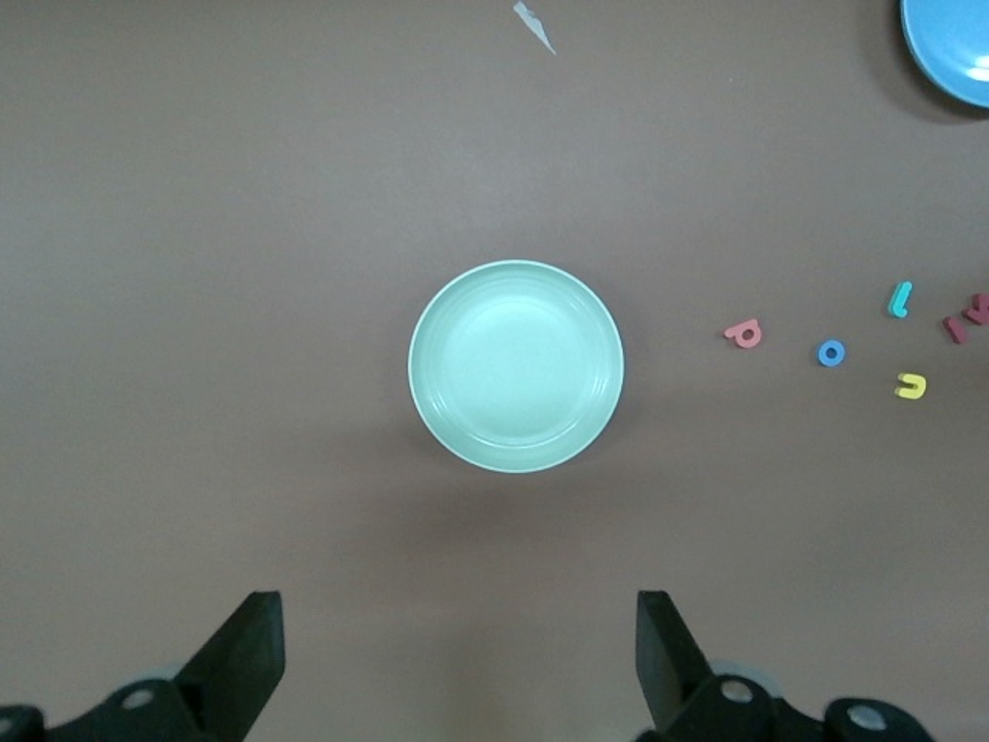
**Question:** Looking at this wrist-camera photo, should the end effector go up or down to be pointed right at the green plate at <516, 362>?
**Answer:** up

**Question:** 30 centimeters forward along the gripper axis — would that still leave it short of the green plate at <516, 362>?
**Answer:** yep

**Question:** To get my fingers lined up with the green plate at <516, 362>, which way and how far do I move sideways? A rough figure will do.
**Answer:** 3 centimeters to the right

